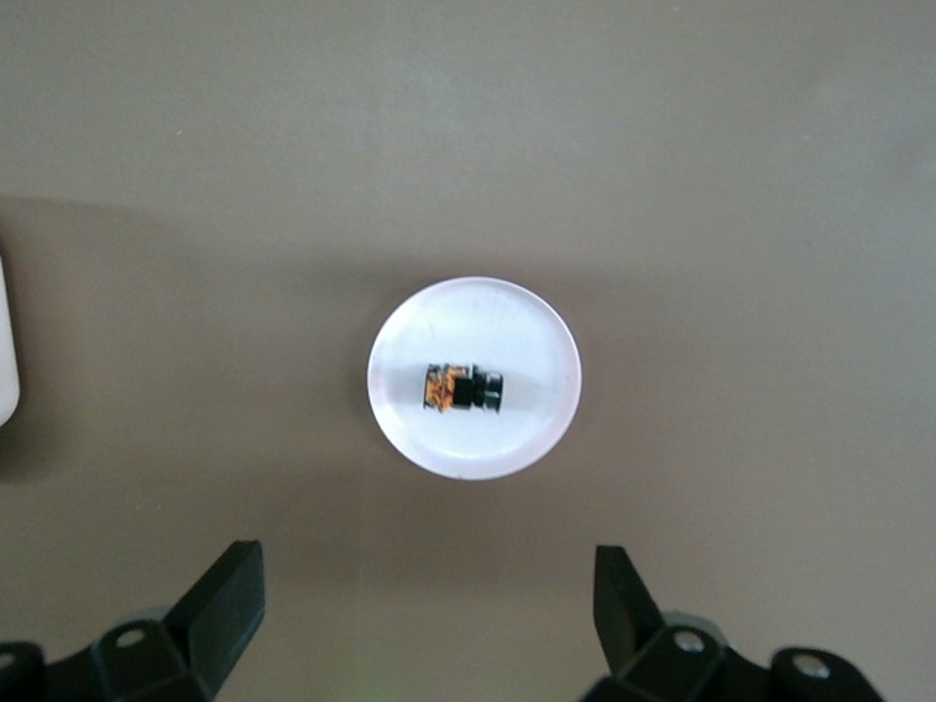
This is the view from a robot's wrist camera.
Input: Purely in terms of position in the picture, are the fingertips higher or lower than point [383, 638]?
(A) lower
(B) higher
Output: (B) higher
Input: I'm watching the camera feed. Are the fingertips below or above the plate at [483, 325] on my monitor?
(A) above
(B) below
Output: (B) below
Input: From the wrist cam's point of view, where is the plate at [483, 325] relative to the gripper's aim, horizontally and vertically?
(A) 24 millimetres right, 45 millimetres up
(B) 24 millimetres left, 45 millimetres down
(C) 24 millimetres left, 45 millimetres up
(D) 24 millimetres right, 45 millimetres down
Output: (A) 24 millimetres right, 45 millimetres up
